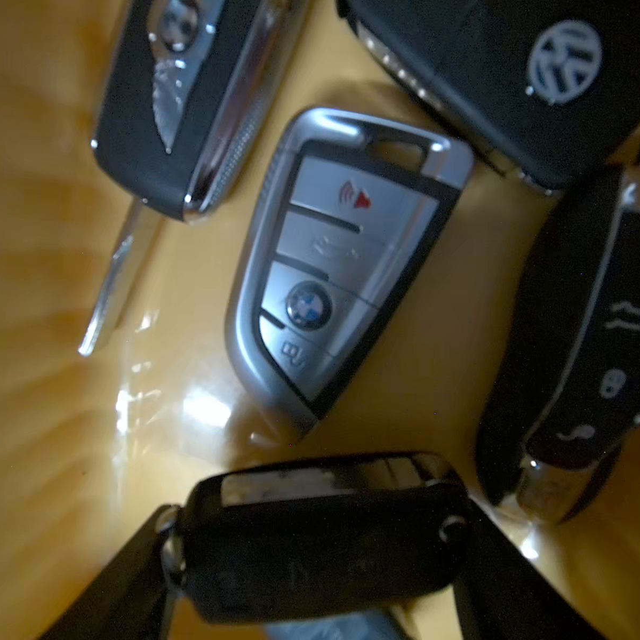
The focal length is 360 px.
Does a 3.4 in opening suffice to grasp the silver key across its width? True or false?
True
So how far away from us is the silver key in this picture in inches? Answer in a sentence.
The silver key lies at roughly 3.2 in from the camera.
